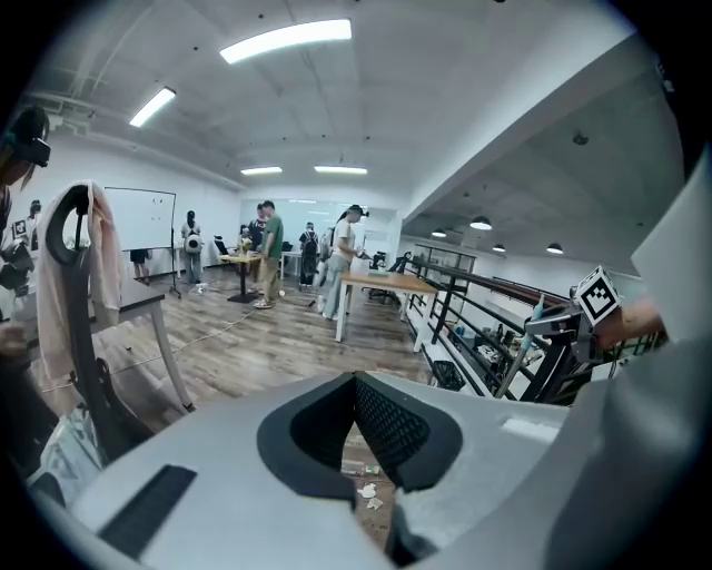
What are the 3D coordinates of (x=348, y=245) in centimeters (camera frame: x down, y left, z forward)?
(-50.5, 5.2, 199.2)

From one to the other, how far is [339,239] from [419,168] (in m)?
3.016

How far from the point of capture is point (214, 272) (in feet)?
13.137

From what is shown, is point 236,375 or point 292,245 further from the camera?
point 292,245

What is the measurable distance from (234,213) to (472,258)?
9685 millimetres

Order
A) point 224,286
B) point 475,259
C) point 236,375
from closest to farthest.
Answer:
point 236,375 < point 224,286 < point 475,259

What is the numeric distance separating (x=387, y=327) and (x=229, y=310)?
2310 mm

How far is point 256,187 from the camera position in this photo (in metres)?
4.679

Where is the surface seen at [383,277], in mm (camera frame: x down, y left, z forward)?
(-109, -345, 1900)

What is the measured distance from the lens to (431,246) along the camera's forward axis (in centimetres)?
675.4

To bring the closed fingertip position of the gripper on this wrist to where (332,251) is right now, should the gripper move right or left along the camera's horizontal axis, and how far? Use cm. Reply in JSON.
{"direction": "left", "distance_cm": 27.4}

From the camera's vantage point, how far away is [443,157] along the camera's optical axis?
6.348 feet

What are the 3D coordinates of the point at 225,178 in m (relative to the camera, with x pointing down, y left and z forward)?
(-3.134, 3.674, 3.655)

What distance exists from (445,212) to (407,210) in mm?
2277

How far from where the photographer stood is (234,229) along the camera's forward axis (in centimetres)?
493.5

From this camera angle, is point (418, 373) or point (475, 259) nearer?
point (418, 373)

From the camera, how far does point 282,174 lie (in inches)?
177.93

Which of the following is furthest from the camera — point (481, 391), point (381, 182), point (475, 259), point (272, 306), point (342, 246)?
point (475, 259)

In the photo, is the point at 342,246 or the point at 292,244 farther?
the point at 292,244

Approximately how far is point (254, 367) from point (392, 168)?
530.6 cm

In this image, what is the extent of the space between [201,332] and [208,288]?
179.8cm

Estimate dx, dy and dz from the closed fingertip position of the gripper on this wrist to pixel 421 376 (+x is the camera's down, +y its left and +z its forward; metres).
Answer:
(0.784, -0.628, 1.295)

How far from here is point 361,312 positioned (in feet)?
9.231

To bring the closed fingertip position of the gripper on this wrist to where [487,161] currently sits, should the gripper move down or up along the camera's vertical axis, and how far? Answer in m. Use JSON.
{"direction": "up", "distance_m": 1.296}

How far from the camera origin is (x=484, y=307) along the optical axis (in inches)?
42.63

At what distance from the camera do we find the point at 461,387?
96.7 cm

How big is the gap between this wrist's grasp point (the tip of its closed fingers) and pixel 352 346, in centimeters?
178.7
